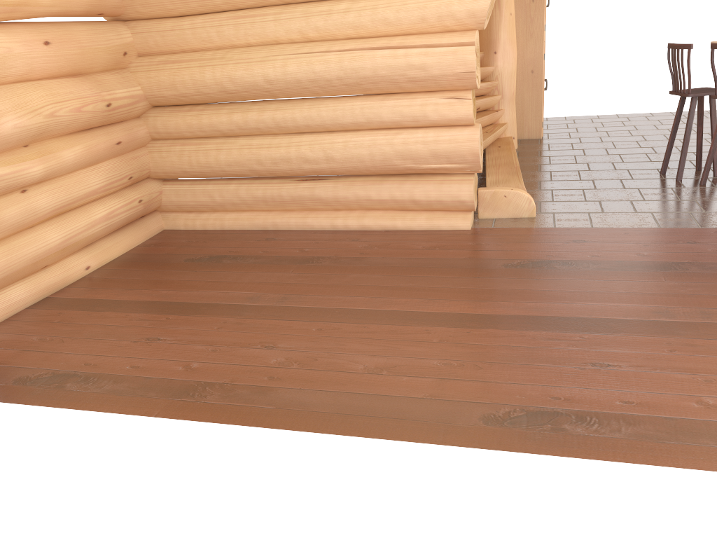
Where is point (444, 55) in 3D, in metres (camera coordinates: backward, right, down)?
(-4.94, 0.69, -1.70)

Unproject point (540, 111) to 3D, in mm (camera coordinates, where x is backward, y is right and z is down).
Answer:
(-8879, 2608, -2248)

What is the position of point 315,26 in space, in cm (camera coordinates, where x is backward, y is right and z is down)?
(-526, -36, -205)

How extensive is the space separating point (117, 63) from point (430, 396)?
4332 millimetres

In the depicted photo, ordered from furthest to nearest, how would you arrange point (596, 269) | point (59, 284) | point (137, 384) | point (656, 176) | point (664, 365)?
point (656, 176) → point (59, 284) → point (596, 269) → point (137, 384) → point (664, 365)

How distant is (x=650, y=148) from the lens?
7791mm

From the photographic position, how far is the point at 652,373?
3.11 metres

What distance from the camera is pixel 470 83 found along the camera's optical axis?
5033 millimetres

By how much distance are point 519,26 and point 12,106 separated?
21.7 ft

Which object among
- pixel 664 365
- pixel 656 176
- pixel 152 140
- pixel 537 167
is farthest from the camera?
pixel 537 167

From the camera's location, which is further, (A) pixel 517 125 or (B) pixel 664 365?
(A) pixel 517 125

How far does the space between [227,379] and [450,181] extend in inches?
113

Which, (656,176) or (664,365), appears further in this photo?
(656,176)

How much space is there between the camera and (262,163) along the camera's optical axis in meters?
5.73

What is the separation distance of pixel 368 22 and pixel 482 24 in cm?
93

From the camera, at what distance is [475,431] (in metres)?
2.79

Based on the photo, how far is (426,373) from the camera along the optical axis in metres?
3.28

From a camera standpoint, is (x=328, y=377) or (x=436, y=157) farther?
(x=436, y=157)

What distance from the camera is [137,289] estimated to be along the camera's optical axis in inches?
187

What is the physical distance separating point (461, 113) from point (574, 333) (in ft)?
7.55

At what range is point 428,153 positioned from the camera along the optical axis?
208 inches

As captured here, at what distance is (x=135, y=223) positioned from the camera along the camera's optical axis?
5.95 meters

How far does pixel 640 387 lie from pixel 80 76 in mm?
4810
